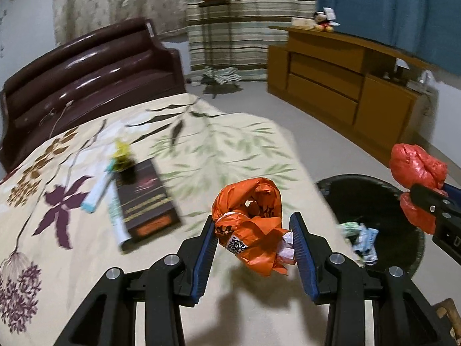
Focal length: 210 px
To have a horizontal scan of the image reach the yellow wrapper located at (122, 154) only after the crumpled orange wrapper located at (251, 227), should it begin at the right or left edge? right
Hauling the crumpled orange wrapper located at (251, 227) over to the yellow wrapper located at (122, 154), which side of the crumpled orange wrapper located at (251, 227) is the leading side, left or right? left
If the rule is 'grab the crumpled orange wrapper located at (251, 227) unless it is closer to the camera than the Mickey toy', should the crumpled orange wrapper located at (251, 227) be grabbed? no
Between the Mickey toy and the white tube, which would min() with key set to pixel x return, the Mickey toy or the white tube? the white tube
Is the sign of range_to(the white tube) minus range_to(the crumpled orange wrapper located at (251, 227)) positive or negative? positive
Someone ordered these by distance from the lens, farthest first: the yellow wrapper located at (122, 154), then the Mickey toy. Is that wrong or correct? wrong
